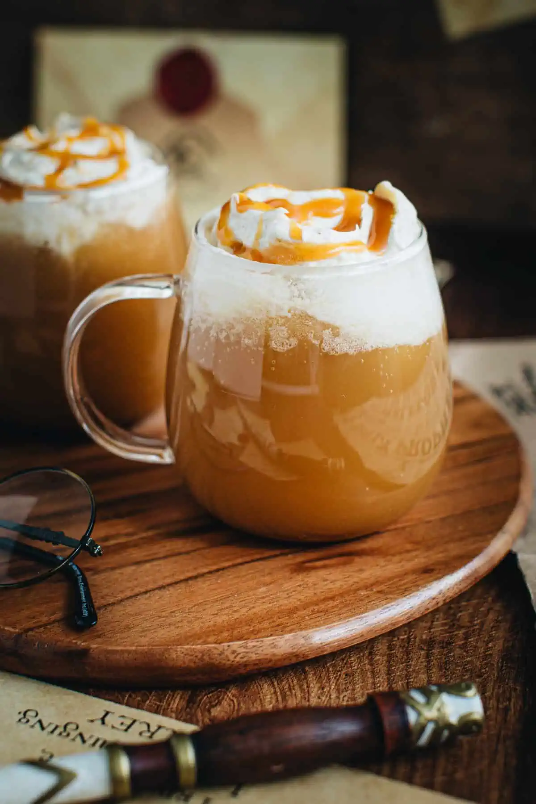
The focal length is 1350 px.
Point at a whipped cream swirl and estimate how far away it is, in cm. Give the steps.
Location: (315, 224)
Opposite edges: (207, 232), (418, 221)
Apparent size = sqrt((418 - 207)^2 + (232 - 221)^2) = 211 px
Real size: about 6.5 cm
Distance from the camera = focal length * real size / apparent size = 1350 * 6.5 / 211 = 41.6 cm
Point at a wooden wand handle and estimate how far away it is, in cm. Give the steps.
Location: (307, 738)
Opposite edges: (131, 773), (481, 706)
Apparent size = sqrt((481 - 131)^2 + (773 - 706)^2) = 356 px
Real size: about 9.7 cm
Distance from the camera = focal length * real size / apparent size = 1350 * 9.7 / 356 = 36.8 cm
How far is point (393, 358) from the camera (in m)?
0.42
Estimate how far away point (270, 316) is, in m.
0.41
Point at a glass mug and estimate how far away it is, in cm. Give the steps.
Location: (291, 389)
Opposite edges: (64, 360), (449, 408)
Apparent size = sqrt((449 - 64)^2 + (408 - 360)^2) = 388 px
Real size: about 12.1 cm
Distance from the camera = focal length * real size / apparent size = 1350 * 12.1 / 388 = 42.1 cm
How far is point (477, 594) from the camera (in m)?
0.44
